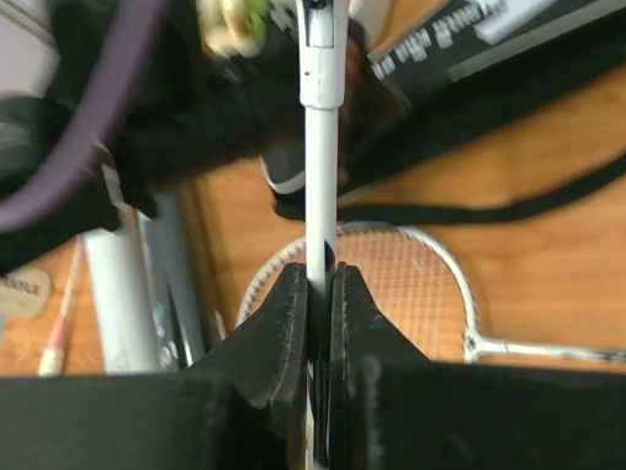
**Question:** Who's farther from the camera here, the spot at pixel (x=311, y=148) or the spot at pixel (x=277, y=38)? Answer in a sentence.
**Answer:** Of the spot at pixel (x=311, y=148) and the spot at pixel (x=277, y=38), the one with the larger depth is the spot at pixel (x=277, y=38).

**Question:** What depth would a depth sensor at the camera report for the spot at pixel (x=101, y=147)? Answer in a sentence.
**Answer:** The distance between the lens and the spot at pixel (x=101, y=147) is 24.2 centimetres.

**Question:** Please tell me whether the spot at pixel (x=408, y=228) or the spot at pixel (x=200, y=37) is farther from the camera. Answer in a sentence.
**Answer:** Of the spot at pixel (x=408, y=228) and the spot at pixel (x=200, y=37), the camera is farther from the spot at pixel (x=408, y=228).

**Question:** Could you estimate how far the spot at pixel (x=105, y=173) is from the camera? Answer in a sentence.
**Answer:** Along the camera's viewing axis, the spot at pixel (x=105, y=173) is 24.7 centimetres out.

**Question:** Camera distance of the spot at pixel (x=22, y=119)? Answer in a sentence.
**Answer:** By my estimate, the spot at pixel (x=22, y=119) is 24.2 centimetres from the camera.

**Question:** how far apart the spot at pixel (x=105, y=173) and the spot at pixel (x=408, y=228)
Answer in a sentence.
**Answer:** In the real scene, the spot at pixel (x=105, y=173) and the spot at pixel (x=408, y=228) are separated by 27.3 centimetres, point to point.

